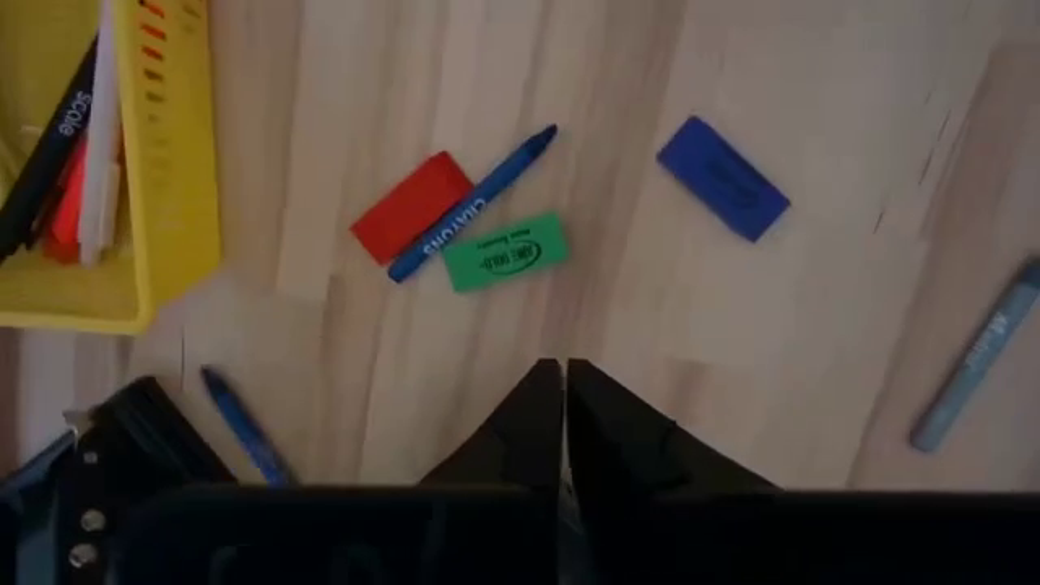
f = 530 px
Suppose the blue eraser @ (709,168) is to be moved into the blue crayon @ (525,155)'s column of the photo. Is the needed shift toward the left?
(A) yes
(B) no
A
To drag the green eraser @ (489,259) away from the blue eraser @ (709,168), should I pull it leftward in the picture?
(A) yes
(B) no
A
